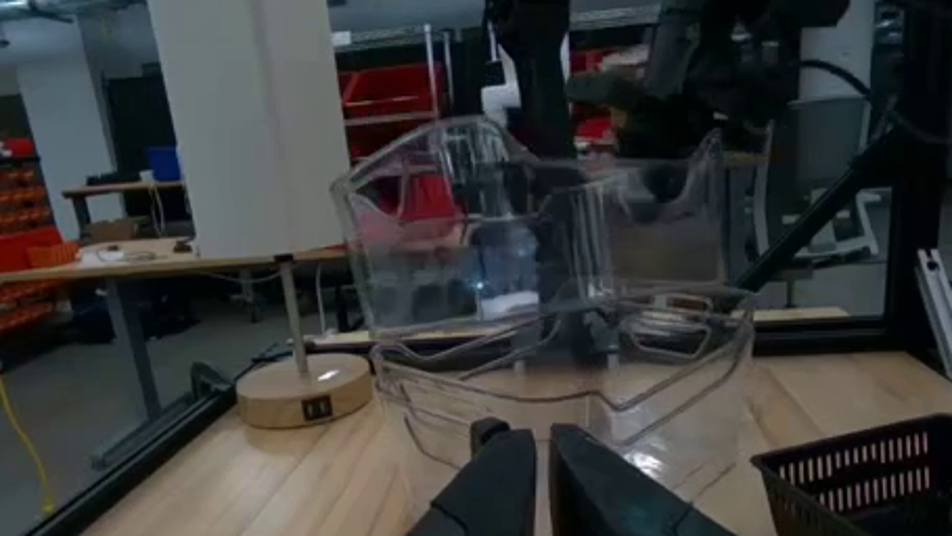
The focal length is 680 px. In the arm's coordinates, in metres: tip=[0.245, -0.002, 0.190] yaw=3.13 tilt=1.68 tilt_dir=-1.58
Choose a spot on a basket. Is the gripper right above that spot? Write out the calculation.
Basket: at (919, 501)
Spot straight below the gripper: below the picture
Error right in the picture ≈ 0.264 m
Error up in the picture ≈ 0.313 m
Picture right, in the arm's axes = (cos(yaw), sin(yaw)) = (cos(3.13), sin(3.13)) = (-1.000, 0.012)
Picture up, in the arm's axes = (-sin(yaw), cos(yaw)) = (-0.012, -1.000)
Move = error right × picture right + error up × picture up = 0.264 × (-1.000, 0.012) + 0.313 × (-0.012, -1.000) = (-0.268, -0.310) m
New position = tip + move = (0.245, -0.002) + (-0.268, -0.310) = (-0.023, -0.312) m
Distance to move = √((-0.268)² + (-0.310)²) = 0.410 m
Lined up (within 0.02 m)? 0.410 ≥ 0.02, so no
